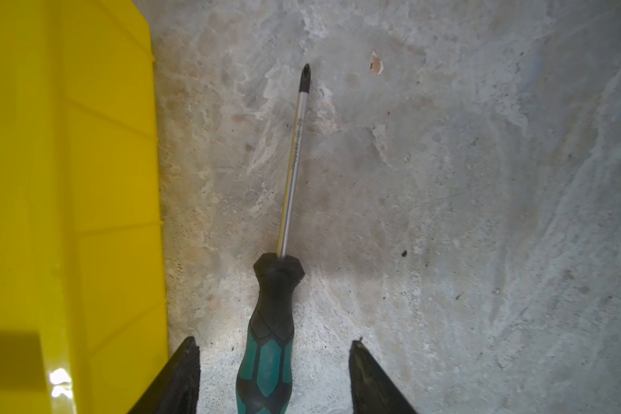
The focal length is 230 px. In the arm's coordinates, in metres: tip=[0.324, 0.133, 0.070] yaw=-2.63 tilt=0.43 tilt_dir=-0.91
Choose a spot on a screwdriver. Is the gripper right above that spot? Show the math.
Screwdriver: pixel (264, 371)
Spot straight below the gripper: (285, 314)
Offset right in the picture ≈ -0.010 m
Offset up in the picture ≈ -0.026 m
Picture right, in the arm's axes = (cos(yaw), sin(yaw)) = (cos(-2.63), sin(-2.63)) = (-0.872, -0.490)
Picture up, in the arm's axes = (-sin(yaw), cos(yaw)) = (0.490, -0.872)
Move = offset right × picture right + offset up × picture up = -0.010 × (-0.872, -0.490) + (-0.026) × (0.490, -0.872) = (-0.004, 0.028) m
New position = tip + move = (0.324, 0.133) + (-0.004, 0.028) = (0.320, 0.161) m
Length of the move = √((-0.004)² + 0.028²) = 0.028 m
Lined up (within 0.02 m)? 0.028 ≥ 0.02, so no
